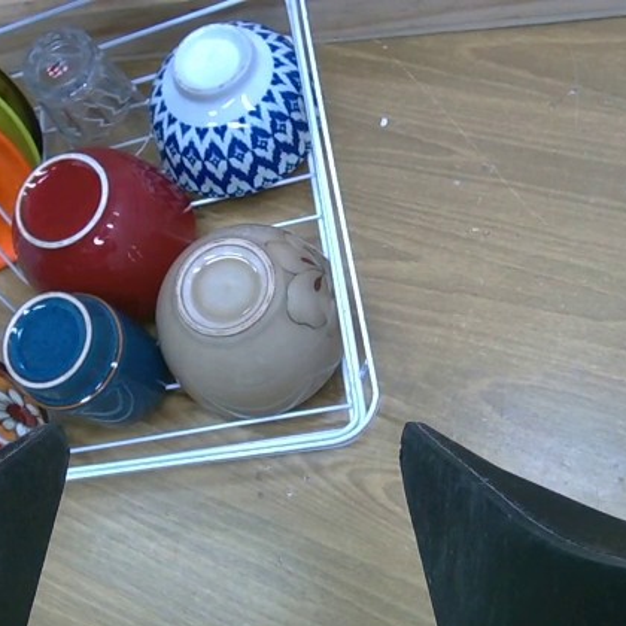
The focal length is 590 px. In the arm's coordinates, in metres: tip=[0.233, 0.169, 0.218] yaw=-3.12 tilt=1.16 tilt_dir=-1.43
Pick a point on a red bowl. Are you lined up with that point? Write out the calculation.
Red bowl: pixel (103, 224)
Going straight down, the gripper lands at: (341, 483)
Gap right in the picture ≈ -0.112 m
Gap up in the picture ≈ 0.138 m
Picture right, in the arm's axes = (cos(yaw), sin(yaw)) = (cos(-3.12), sin(-3.12)) = (-1.000, -0.022)
Picture up, in the arm's axes = (-sin(yaw), cos(yaw)) = (0.022, -1.000)
Move = gap right × picture right + gap up × picture up = -0.112 × (-1.000, -0.022) + 0.138 × (0.022, -1.000) = (0.115, -0.136) m
Goal = tip + move = (0.233, 0.169) + (0.115, -0.136) = (0.348, 0.033) m
Length of the move = √(0.115² + (-0.136)²) = 0.178 m
Lined up (within 0.02 m)? 0.178 ≥ 0.02, so no
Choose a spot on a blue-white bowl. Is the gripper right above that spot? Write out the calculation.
Blue-white bowl: pixel (228, 115)
Going straight down, the gripper lands at: (341, 483)
Gap right in the picture ≈ -0.045 m
Gap up in the picture ≈ 0.205 m
Picture right, in the arm's axes = (cos(yaw), sin(yaw)) = (cos(-3.12), sin(-3.12)) = (-1.000, -0.022)
Picture up, in the arm's axes = (-sin(yaw), cos(yaw)) = (0.022, -1.000)
Move = gap right × picture right + gap up × picture up = -0.045 × (-1.000, -0.022) + 0.205 × (0.022, -1.000) = (0.050, -0.204) m
Goal = tip + move = (0.233, 0.169) + (0.050, -0.204) = (0.283, -0.035) m
Length of the move = √(0.050² + (-0.204)²) = 0.210 m
Lined up (within 0.02 m)? 0.210 ≥ 0.02, so no
